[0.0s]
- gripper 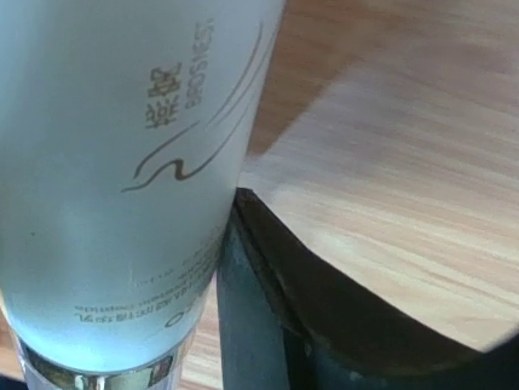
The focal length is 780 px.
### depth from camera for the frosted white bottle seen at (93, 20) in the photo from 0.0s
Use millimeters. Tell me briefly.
It's 68 mm away.

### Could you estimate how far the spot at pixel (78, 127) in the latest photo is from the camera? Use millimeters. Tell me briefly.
Estimated at 82 mm.

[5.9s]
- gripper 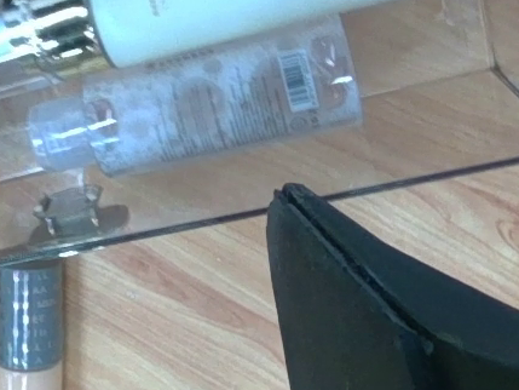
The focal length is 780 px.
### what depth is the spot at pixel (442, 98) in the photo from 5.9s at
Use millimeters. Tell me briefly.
Around 341 mm.

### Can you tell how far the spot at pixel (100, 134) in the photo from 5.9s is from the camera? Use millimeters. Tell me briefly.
The camera is 272 mm from the spot at pixel (100, 134) in the photo from 5.9s.

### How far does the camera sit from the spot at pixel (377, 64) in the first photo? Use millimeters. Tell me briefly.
Roughly 125 mm.

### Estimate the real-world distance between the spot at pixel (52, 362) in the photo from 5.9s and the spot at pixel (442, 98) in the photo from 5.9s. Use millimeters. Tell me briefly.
203 mm or so.

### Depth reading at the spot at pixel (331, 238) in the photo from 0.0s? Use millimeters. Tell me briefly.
Its depth is about 176 mm.

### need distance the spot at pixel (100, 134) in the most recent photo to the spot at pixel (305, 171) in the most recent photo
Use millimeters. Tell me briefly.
Estimated: 107 mm.

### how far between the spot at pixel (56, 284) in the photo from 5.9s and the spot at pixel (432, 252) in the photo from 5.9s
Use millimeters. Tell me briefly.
It's about 163 mm.

